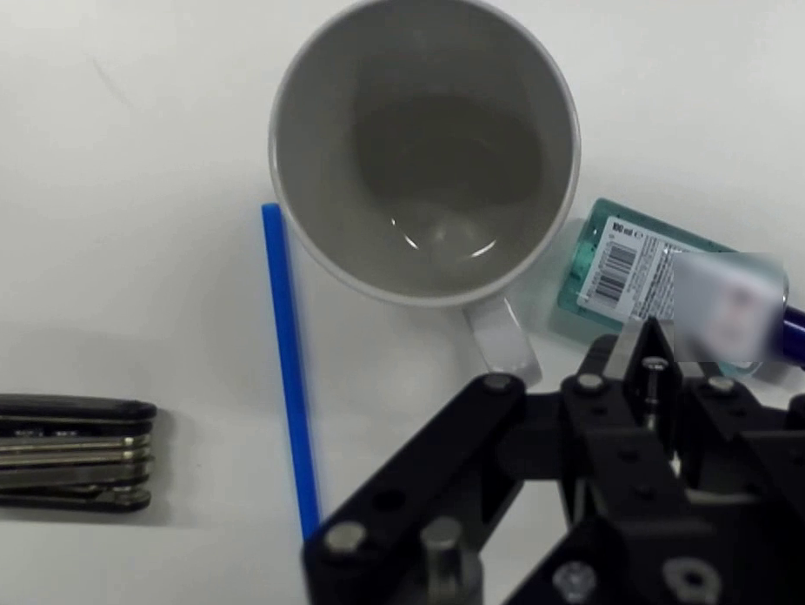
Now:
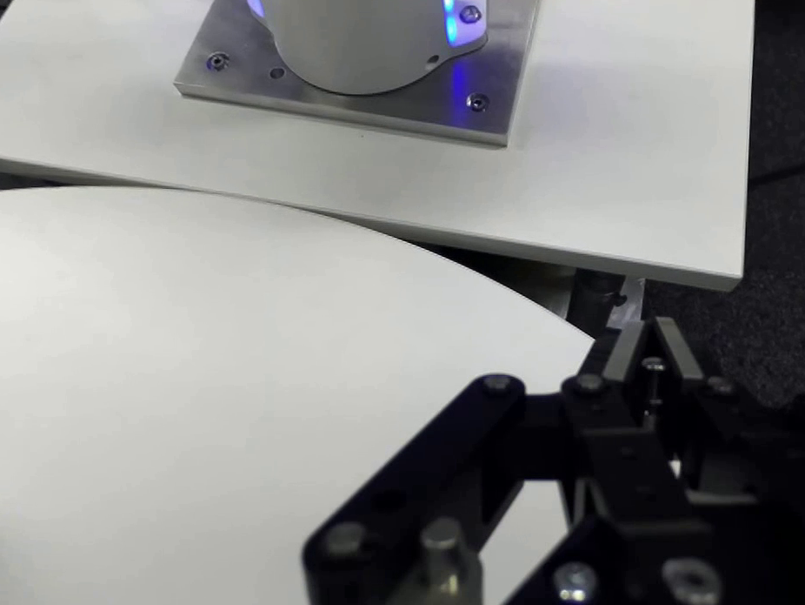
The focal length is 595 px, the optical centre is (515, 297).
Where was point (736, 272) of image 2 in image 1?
out of view
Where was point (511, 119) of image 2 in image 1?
out of view
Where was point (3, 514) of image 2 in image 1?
out of view
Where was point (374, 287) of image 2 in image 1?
out of view
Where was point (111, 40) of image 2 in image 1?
out of view
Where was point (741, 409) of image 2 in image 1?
on the gripper
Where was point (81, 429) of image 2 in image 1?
out of view
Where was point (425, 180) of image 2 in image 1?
out of view
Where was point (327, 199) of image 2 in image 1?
out of view
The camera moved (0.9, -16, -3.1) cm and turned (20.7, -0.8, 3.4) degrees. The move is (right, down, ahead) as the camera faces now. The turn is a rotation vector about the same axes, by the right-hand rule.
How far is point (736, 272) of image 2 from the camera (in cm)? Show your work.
Match in image 1: out of view, so can't triangulate
Depth ≈ 39.9 cm
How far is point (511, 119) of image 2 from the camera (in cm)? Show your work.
Match in image 1: out of view, so can't triangulate
Depth ≈ 43.3 cm
